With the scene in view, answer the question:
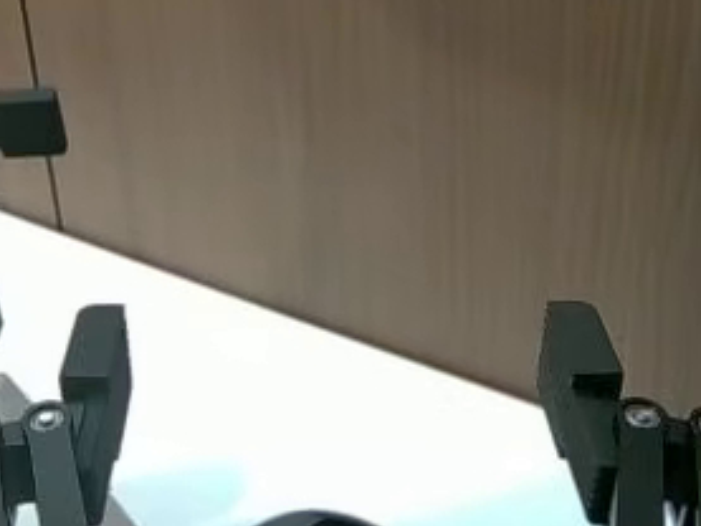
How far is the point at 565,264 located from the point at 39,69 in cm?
38.4

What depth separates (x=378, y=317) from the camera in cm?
58.7

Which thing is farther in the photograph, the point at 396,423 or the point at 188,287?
the point at 188,287

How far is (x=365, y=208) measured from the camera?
550 millimetres

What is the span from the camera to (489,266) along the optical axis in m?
0.520

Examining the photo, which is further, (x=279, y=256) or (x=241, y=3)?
(x=279, y=256)

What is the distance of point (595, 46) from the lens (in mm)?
427

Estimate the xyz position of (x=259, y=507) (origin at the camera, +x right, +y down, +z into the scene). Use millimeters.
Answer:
(-43, 112, 481)

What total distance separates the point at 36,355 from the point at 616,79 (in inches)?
14.28

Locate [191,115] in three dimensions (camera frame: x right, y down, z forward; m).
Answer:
(-0.097, -0.090, 0.596)

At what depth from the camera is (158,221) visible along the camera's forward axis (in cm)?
66.6

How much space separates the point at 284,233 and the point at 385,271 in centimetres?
7.2

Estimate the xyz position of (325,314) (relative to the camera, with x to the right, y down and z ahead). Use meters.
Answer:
(-0.016, 0.030, 0.612)

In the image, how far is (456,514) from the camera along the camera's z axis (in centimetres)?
47.3

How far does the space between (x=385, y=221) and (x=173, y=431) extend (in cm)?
15.8

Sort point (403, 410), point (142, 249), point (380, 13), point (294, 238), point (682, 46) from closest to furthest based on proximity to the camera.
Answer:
point (682, 46)
point (380, 13)
point (403, 410)
point (294, 238)
point (142, 249)

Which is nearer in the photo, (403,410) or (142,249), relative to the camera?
(403,410)

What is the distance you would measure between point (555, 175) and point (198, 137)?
232 millimetres

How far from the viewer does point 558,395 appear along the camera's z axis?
163mm

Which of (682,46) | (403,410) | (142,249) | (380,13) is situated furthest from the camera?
(142,249)

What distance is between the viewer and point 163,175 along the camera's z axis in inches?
25.17

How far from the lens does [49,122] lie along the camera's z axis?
28.6cm

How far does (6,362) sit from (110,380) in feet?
1.506
